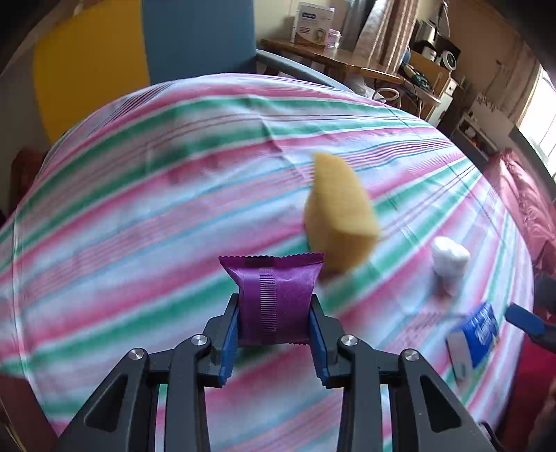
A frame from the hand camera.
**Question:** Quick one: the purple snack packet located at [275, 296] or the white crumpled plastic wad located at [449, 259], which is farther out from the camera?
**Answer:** The white crumpled plastic wad.

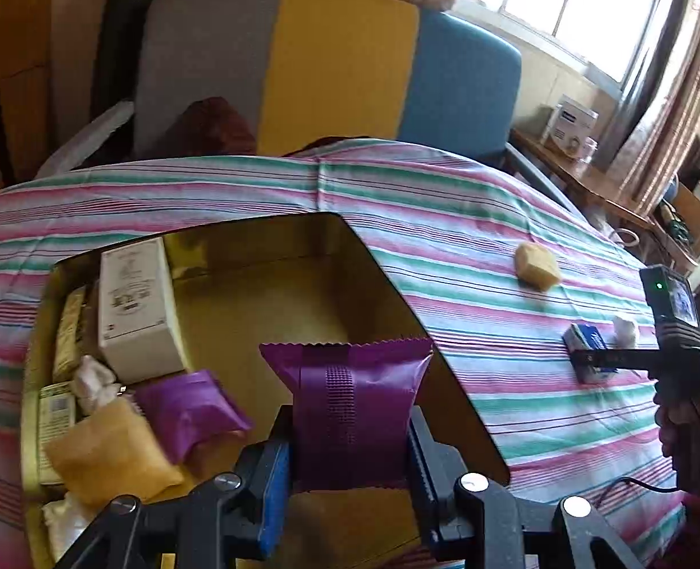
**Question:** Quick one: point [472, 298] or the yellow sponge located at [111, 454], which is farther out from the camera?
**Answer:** Point [472, 298].

